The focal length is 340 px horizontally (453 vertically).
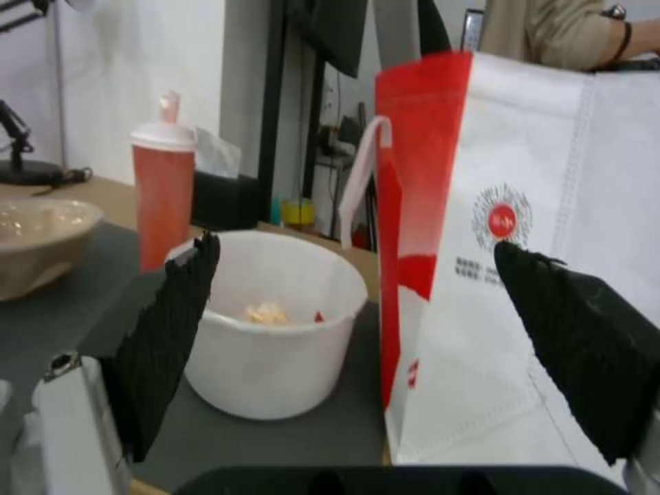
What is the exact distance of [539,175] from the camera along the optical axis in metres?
0.24

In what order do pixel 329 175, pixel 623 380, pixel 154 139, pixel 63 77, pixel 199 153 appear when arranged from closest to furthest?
pixel 623 380, pixel 154 139, pixel 199 153, pixel 63 77, pixel 329 175

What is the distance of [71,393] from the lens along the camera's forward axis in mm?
66

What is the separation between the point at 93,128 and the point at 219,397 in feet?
3.25

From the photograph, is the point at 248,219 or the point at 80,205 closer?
the point at 80,205

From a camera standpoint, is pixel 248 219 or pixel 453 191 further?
pixel 248 219

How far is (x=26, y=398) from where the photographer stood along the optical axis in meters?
0.33

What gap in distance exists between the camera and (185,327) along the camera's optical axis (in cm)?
10.4

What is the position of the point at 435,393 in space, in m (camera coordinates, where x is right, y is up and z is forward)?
(0.091, -0.096, 0.288)

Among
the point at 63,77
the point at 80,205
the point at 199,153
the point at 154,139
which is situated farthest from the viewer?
the point at 63,77

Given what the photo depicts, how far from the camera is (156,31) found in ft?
2.98

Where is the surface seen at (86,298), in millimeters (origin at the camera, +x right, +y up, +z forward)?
(-360, -57, 488)

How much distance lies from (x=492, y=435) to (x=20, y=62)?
136.7 centimetres

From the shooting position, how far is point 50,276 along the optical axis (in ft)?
1.51

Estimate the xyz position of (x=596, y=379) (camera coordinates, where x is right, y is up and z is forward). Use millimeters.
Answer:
(65, -25, 81)

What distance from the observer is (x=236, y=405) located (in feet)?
1.07

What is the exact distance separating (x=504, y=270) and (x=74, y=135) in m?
1.28

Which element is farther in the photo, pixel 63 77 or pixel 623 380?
pixel 63 77

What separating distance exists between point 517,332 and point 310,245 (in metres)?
0.30

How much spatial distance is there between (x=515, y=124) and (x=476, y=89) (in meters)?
0.03

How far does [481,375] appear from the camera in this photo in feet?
0.89

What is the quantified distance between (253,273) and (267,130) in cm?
62.5

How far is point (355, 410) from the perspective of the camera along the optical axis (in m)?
0.39
